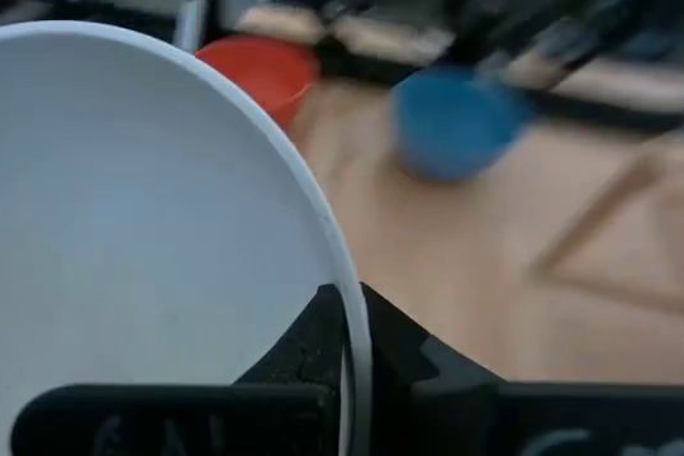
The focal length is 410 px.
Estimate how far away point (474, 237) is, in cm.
43.6
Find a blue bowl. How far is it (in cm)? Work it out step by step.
Position in the image: (464, 115)
Edges: (396, 128), (529, 118)
Span in the image = √((529 − 396)² + (128 − 118)²) = 133 px
Real span ≈ 14.4 cm
Distance from the camera = focal length × real span ÷ span in the image = 410 × 14.4 ÷ 133 = 44.4 cm
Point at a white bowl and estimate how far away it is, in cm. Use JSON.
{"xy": [120, 247], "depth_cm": 14.1}
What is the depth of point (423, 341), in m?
0.072
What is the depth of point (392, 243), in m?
0.426
